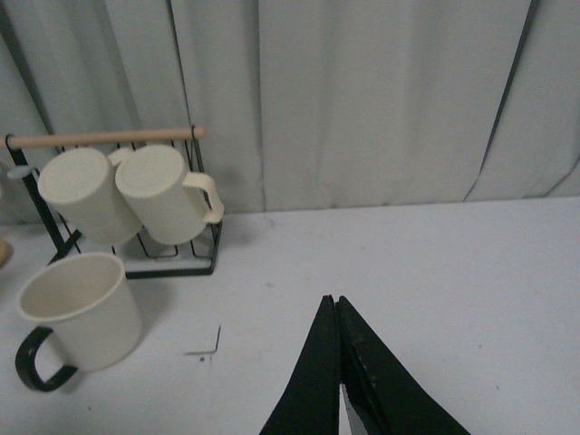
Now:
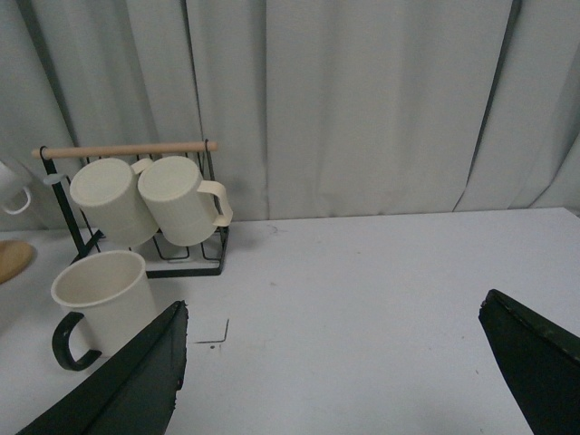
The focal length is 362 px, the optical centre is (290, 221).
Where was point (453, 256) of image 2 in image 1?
[465, 251]
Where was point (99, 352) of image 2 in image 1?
[74, 369]
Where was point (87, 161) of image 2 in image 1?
[62, 150]
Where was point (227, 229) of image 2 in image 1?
[219, 224]
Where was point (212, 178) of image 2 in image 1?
[200, 168]
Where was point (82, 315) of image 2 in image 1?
[50, 330]
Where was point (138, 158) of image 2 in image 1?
[118, 146]
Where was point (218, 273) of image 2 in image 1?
[210, 272]
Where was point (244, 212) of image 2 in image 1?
[238, 204]
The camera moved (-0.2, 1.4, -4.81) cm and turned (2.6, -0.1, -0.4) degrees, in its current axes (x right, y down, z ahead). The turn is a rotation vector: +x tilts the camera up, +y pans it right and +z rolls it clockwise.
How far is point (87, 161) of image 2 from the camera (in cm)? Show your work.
Same point in image 1: (62, 150)
Lens distortion: small
Corrected for the turn = (62, 150) rotated by (-2.6, 0.1, 0.4) degrees = (65, 165)
Shift in x = 65 - 87 = -22 px
Pixels from centre = 65 - 290 = -225 px
Depth = (focal length * move right - pixels from centre * move ahead) / shift = (362 * (-0.2) - (-225) * (-4.81)) / (-22) = (-72.4 - 1082.25) / (-22) = -1154.65 / (-22) = 52.5 cm
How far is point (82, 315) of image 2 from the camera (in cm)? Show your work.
Same point in image 1: (50, 330)
Lens distortion: small
Corrected for the turn = (50, 330) rotated by (-2.6, 0.1, 0.4) degrees = (47, 346)
Shift in x = 47 - 82 = -35 px
Pixels from centre = 47 - 290 = -243 px
Depth = (focal length * move right - pixels from centre * move ahead) / shift = (362 * (-0.2) - (-243) * (-4.81)) / (-35) = (-72.4 - 1168.83) / (-35) = -1241.23 / (-35) = 35.5 cm
